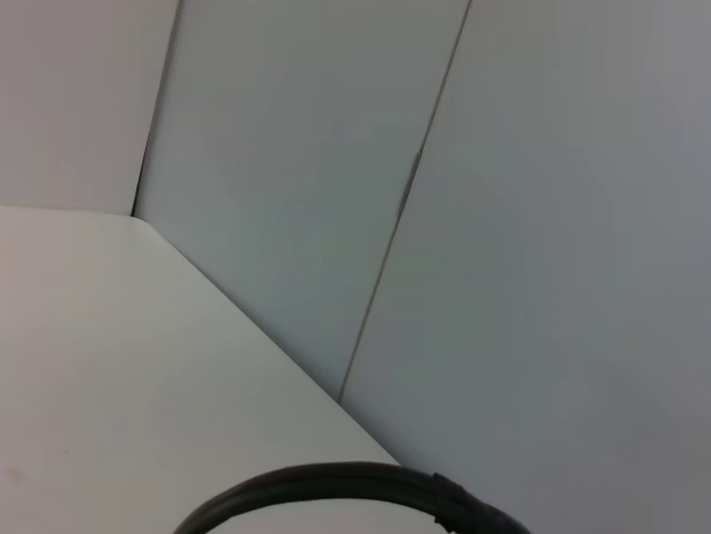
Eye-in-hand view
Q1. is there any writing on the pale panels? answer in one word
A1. no

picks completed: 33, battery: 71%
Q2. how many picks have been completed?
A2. 33 picks

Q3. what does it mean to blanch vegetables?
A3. boil briefly, then chill in ice water

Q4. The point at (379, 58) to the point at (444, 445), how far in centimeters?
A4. 27.9 cm.

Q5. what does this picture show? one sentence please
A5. a plain white surface meeting pale grey panels with a thin seam between them, and a curved black cable-like thing at the bottom edge.

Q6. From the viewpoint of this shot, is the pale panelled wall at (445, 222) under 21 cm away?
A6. Nope.

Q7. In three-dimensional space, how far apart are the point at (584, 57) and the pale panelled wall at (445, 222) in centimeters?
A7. 13.2 cm.

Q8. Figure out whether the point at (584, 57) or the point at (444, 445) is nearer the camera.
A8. The point at (584, 57).

